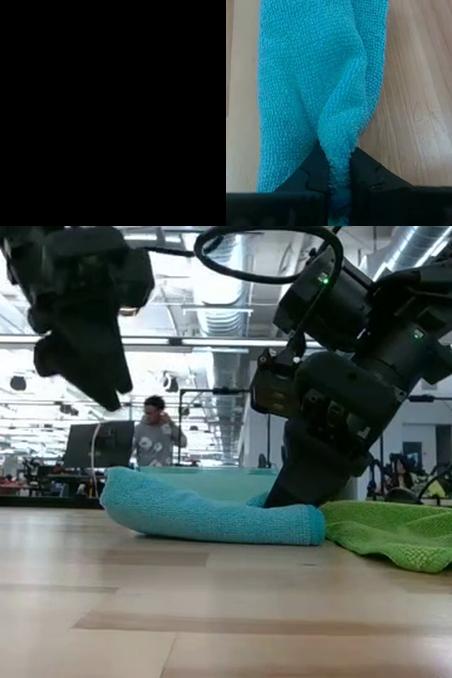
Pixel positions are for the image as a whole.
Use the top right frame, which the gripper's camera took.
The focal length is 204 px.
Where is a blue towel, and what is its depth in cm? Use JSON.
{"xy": [313, 82], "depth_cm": 10.5}
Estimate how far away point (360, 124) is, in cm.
9.7
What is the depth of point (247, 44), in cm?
15.4
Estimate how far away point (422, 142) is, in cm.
11.5
